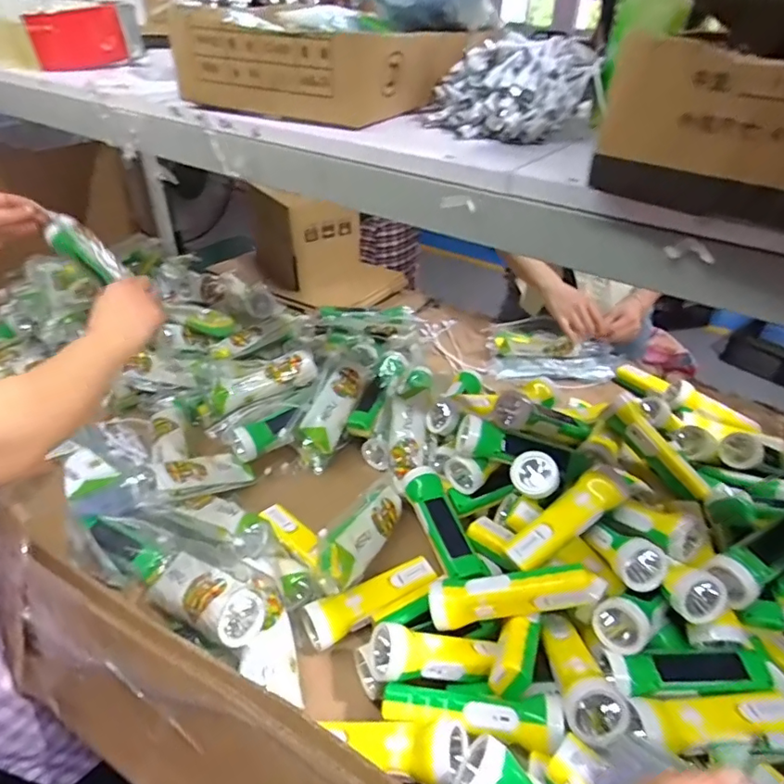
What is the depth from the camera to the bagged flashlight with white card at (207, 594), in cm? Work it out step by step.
Edges: (163, 567), (259, 632)
Physical size parallel to the image plane ≈ 12.9 cm
Size in the image = √((259 − 163)² + (632 − 567)²) = 116 px
Focal length ≈ 530 px
Depth = focal length × physical size / size in the image = 530 × 12.9 / 116 = 58.9 cm
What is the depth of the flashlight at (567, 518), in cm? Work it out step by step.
Edges: (510, 561), (622, 475)
Physical size parallel to the image plane ≈ 17.0 cm
Size in the image = √((622 − 510)² + (561 − 475)²) = 141 px
Depth = focal length × physical size / size in the image = 530 × 17.0 / 141 = 63.9 cm
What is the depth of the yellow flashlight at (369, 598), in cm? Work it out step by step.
Edges: (305, 632), (437, 574)
Physical size parallel to the image plane ≈ 17.6 cm
Size in the image = √((437 − 305)² + (632 − 574)²) = 144 px
Depth = focal length × physical size / size in the image = 530 × 17.6 / 144 = 64.8 cm
